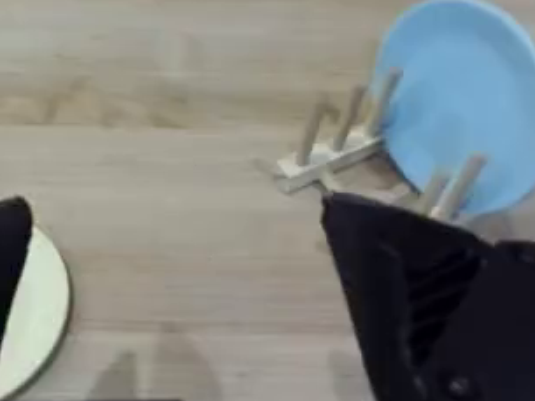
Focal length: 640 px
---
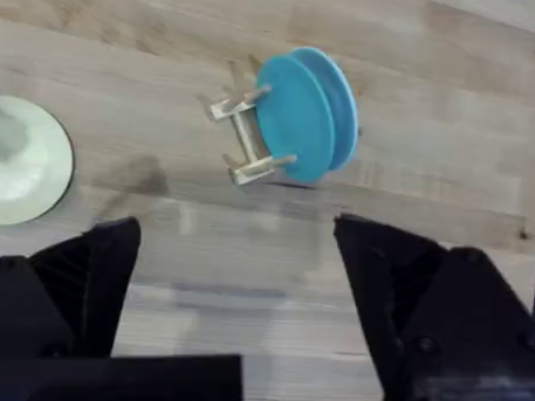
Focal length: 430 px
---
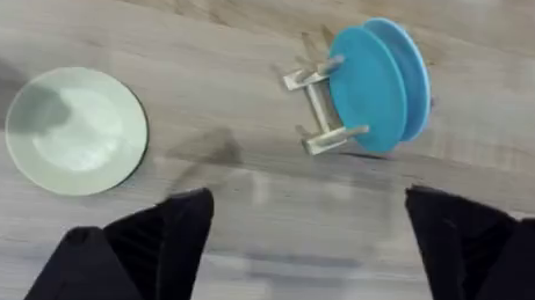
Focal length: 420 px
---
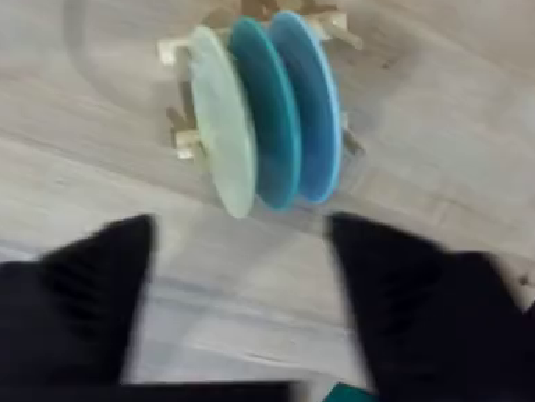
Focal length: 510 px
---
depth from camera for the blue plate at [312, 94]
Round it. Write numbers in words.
Twenty-seven centimetres.
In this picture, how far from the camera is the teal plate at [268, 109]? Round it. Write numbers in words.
Twenty-eight centimetres.
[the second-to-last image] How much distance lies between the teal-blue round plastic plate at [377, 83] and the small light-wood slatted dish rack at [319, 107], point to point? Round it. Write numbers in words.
Nine centimetres.
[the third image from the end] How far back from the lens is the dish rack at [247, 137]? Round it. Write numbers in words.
Forty-three centimetres.
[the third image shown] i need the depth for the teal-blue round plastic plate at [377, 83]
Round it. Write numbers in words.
Thirty-five centimetres.
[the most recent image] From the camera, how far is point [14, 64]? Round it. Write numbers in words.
Thirty-two centimetres.
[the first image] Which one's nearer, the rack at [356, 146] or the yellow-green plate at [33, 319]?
The yellow-green plate.
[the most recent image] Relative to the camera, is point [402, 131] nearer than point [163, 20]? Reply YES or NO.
NO.
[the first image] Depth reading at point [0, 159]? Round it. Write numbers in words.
Thirty-eight centimetres.
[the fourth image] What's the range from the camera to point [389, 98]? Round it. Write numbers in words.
Thirty-nine centimetres.
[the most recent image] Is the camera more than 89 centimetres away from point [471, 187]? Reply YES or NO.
NO.
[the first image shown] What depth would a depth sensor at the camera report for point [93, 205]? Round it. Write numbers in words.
Thirty-seven centimetres.
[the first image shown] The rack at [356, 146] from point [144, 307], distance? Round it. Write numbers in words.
Sixteen centimetres.
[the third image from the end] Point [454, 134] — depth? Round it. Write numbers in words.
Fifty-two centimetres.
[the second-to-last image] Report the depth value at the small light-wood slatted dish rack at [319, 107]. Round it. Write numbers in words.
Forty-three centimetres.
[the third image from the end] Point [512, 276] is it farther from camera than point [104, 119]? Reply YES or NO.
YES.
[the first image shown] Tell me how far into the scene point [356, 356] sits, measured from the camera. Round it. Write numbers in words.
Thirty-four centimetres.
